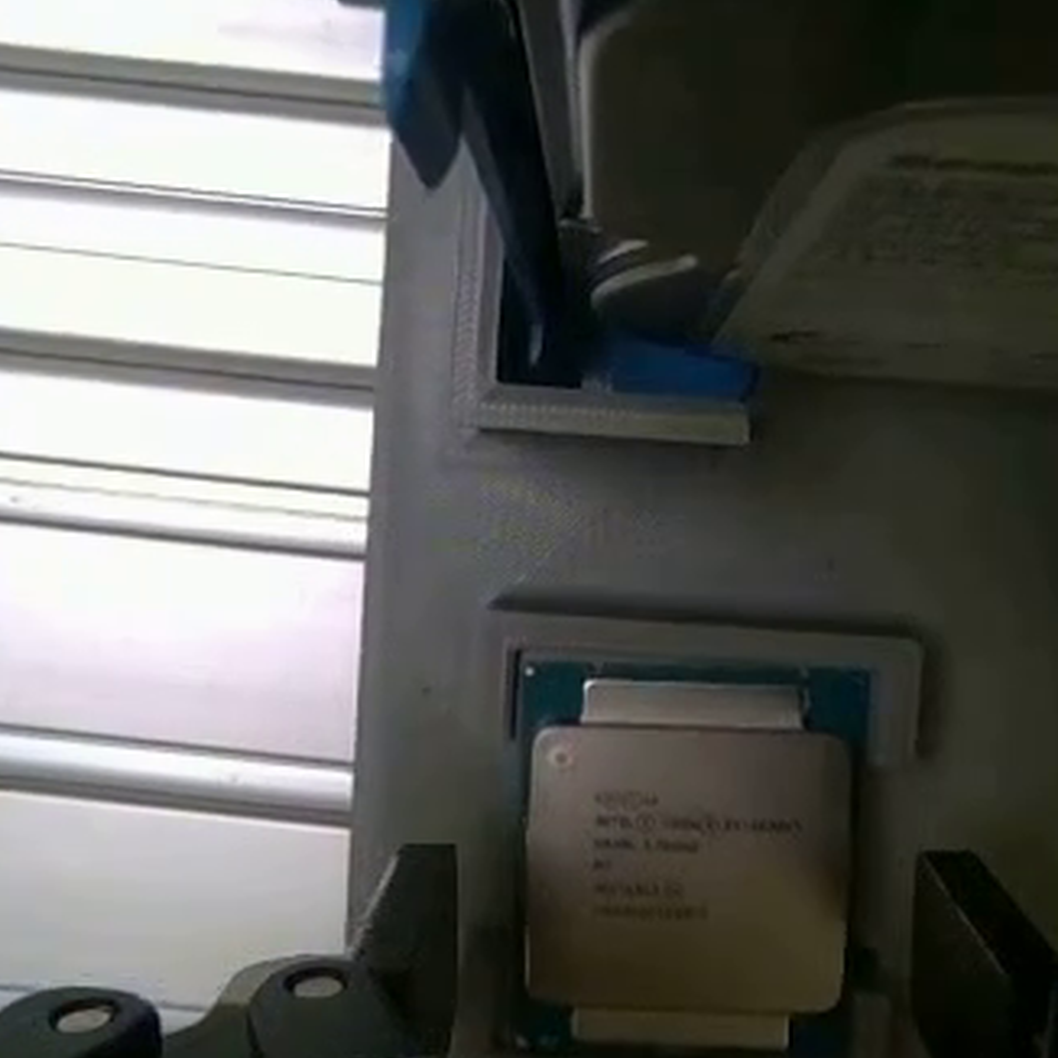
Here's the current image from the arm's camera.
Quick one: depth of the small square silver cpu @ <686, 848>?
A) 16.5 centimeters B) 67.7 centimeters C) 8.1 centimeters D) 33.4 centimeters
A
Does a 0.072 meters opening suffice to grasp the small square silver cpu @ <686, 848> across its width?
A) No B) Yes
B
